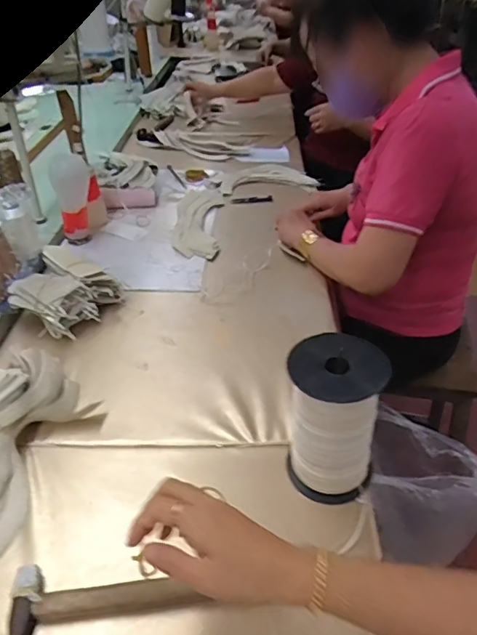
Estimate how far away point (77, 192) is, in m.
0.98
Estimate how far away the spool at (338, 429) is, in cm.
54.2
